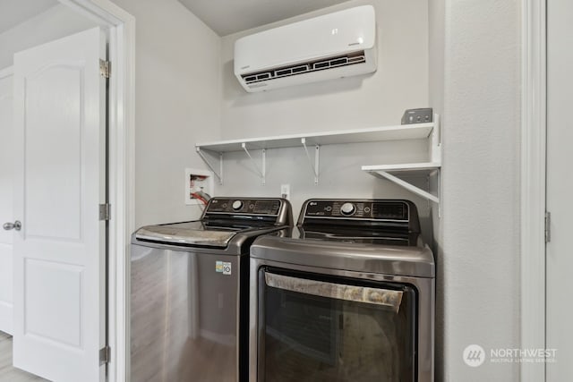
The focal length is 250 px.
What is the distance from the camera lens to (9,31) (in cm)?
219

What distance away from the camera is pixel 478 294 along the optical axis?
0.85 meters

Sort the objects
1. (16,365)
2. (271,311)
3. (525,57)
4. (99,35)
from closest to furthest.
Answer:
(525,57), (271,311), (99,35), (16,365)

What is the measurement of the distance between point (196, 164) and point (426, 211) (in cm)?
167

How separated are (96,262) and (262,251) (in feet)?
3.47

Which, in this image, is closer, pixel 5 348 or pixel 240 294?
pixel 240 294

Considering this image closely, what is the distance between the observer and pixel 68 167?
60.4 inches

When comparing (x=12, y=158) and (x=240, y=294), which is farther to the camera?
(x=12, y=158)

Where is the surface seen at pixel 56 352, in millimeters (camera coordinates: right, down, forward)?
(-1440, 1010, 1567)

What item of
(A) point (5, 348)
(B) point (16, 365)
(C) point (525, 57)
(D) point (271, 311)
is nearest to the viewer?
(C) point (525, 57)

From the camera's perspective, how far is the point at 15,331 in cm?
173

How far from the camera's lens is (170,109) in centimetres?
173

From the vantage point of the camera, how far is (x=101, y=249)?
1447mm

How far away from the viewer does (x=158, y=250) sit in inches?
51.9

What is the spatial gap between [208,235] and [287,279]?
1.49 ft

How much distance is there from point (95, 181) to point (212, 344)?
1.11 metres

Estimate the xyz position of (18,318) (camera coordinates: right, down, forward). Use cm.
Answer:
(-186, 88, 173)

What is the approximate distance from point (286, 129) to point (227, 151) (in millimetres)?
561

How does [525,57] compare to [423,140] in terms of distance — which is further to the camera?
[423,140]

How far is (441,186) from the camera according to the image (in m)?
0.96

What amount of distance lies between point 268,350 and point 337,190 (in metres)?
1.09

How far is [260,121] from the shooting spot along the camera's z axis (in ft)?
6.78

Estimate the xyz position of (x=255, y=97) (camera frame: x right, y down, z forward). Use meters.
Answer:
(-0.26, -0.78, 2.08)
